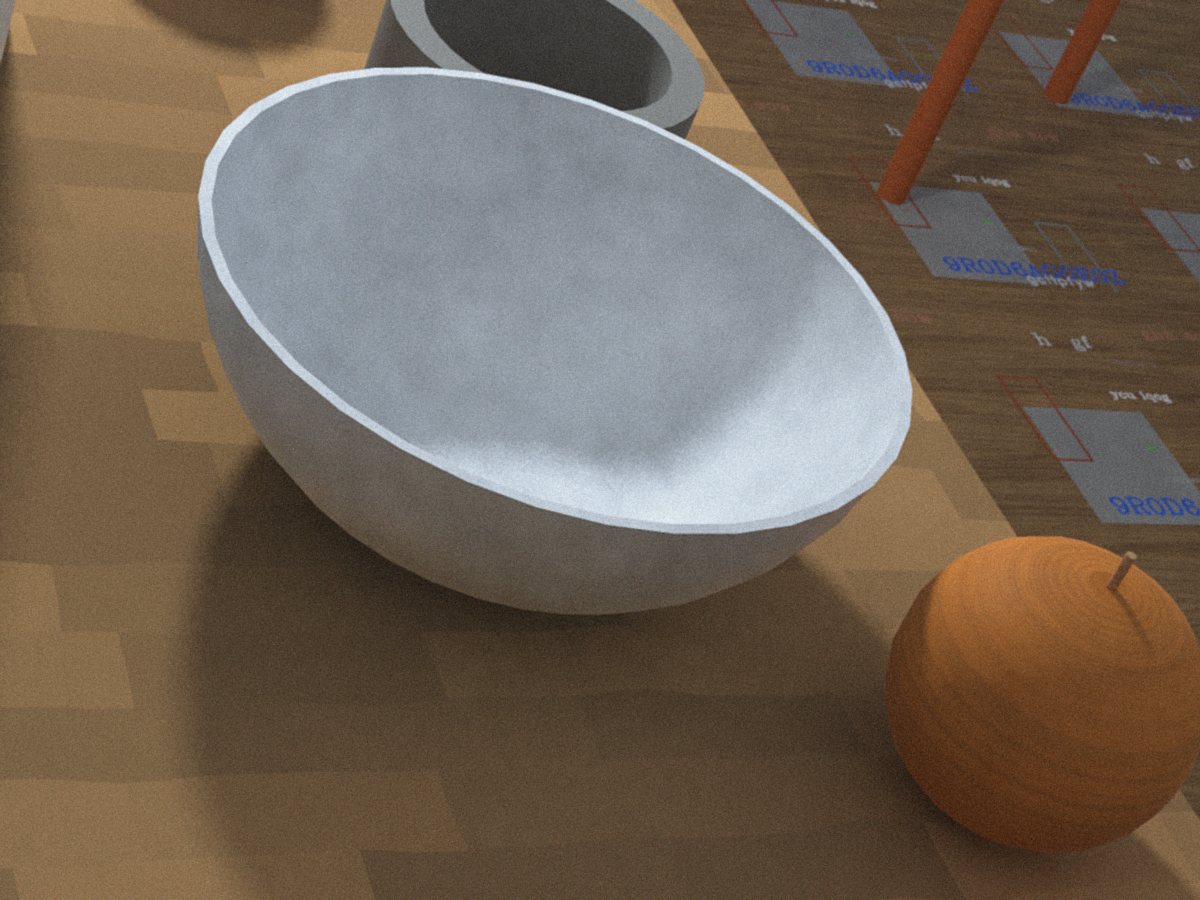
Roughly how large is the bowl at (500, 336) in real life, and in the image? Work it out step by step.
Actual size ≈ 16.3 cm
Edge pixels: (198, 221), (876, 479)
Size in the image = sqrt((876 - 198)^2 + (479 - 221)^2) = 725 px
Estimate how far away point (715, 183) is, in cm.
63.9
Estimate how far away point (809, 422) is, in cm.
61.2
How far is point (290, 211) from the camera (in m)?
0.607
